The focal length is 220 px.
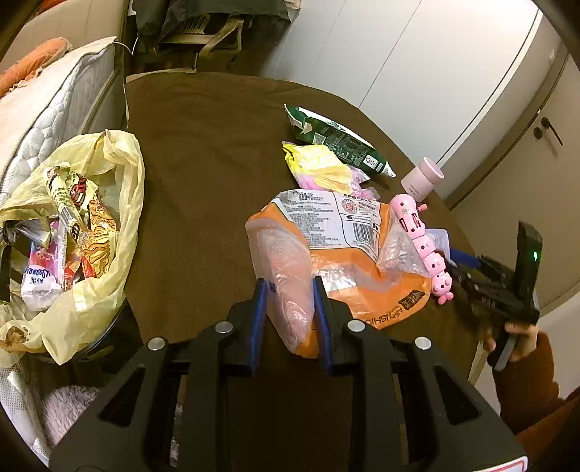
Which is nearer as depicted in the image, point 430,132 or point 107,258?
point 107,258

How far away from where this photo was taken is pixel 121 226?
0.118 meters

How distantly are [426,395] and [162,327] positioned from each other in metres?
0.134

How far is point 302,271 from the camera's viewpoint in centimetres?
12.2

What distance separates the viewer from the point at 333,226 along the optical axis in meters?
0.164

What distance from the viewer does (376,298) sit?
139 millimetres

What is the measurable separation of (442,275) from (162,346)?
0.261 meters

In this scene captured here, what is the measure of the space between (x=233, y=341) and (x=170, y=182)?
0.145 meters

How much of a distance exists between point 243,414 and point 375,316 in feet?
0.338

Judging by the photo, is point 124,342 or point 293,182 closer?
point 124,342

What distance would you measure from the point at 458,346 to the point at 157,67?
1.700 m

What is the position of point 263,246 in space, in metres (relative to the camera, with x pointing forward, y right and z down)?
(0.132, -0.014, 0.009)

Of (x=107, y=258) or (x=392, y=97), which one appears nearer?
(x=107, y=258)

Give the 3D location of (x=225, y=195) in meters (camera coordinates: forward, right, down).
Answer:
(0.179, -0.052, -0.030)

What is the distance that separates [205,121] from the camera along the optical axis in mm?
227

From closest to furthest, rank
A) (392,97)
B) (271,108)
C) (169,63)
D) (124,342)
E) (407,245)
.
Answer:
(124,342), (407,245), (271,108), (392,97), (169,63)

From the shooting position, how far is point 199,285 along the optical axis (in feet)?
0.434

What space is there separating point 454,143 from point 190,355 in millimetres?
721

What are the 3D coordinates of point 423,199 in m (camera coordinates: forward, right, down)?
(0.336, 0.239, -0.056)

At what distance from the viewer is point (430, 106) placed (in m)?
0.492

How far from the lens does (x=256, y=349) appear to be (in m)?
0.072

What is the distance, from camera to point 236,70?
4.128 feet

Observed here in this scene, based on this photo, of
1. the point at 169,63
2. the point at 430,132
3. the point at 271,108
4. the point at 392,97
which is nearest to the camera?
the point at 271,108
